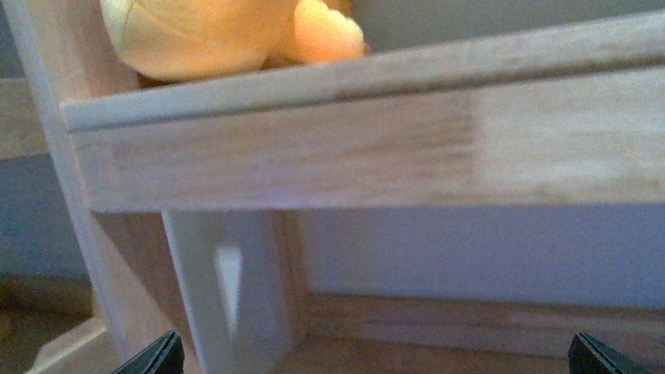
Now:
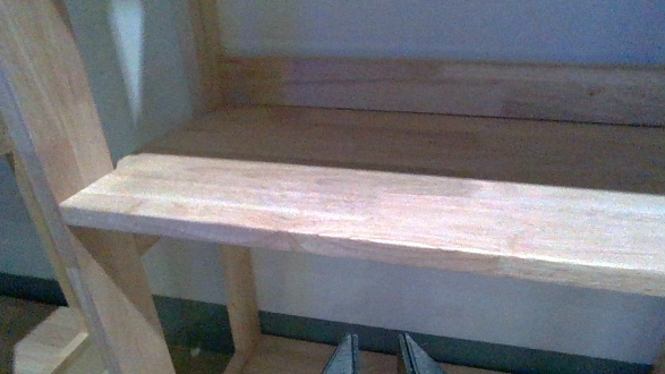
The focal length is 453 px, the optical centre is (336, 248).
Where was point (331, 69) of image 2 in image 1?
[406, 312]
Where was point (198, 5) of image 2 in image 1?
[289, 263]
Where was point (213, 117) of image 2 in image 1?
[302, 359]
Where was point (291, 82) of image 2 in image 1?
[370, 320]
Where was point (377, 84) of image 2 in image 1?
[450, 326]
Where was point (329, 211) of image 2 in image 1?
out of view
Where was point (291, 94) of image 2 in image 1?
[371, 330]
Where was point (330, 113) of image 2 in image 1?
[407, 354]
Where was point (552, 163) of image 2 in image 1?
out of view
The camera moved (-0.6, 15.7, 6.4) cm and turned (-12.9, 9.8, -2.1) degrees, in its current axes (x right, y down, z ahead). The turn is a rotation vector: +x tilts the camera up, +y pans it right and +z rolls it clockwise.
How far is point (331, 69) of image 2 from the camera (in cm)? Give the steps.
Same point in image 1: (406, 312)
Lens distortion: small
With the camera's turn undone = (406, 312) rotated by (12.9, -9.8, 2.1) degrees = (327, 210)
Shift in y = 210 − 69 = 141 px
Pixels from centre = 210 − 248 = -38 px
Depth = (focal length × move down − pixels from centre × move ahead) / shift = (453 × 15.7 − (-38) × 6.4) / 141 = (7112.1 − (-243.2)) / 141 = 7355.3 / 141 = 52.2 cm
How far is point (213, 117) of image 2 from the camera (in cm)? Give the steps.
Same point in image 1: (302, 359)
Lens distortion: small
With the camera's turn undone = (302, 359) rotated by (12.9, -9.8, 2.1) degrees = (222, 254)
Shift in y = 254 − 117 = 137 px
Pixels from centre = 254 − 248 = 6 px
Depth = (focal length × move down − pixels from centre × move ahead) / shift = (453 × 15.7 − 6 × 6.4) / 137 = (7112.1 − 38.4) / 137 = 7073.7 / 137 = 51.6 cm
